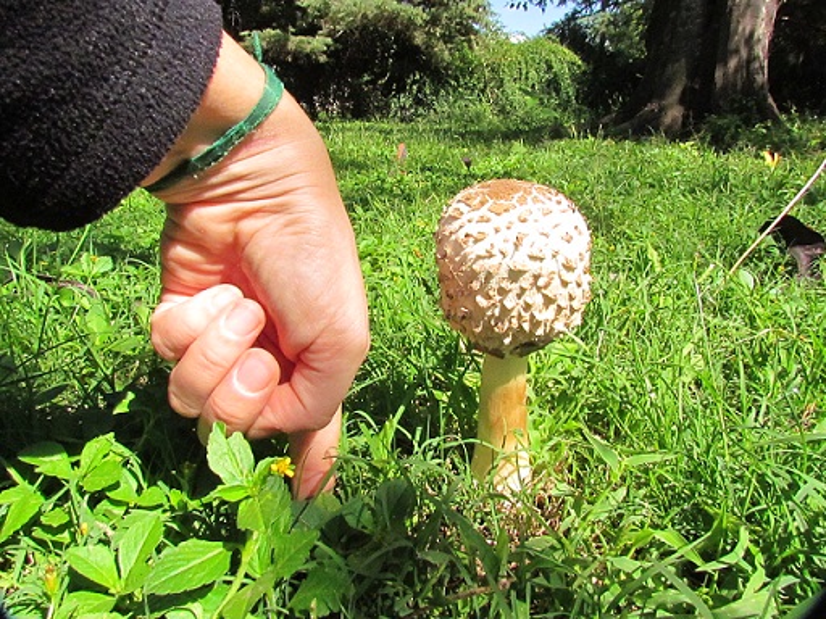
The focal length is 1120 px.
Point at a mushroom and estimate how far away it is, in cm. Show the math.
Location: (510, 302)
Endpoints: (500, 489), (517, 182)
Apparent size = √((517 - 500)² + (489 - 182)²) = 307 px
True size ≈ 7.3 cm
Distance = focal length × true size / apparent size = 1120 × 7.3 / 307 = 26.6 cm
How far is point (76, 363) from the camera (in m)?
0.325
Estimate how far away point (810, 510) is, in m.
0.256
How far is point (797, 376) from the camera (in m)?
0.310
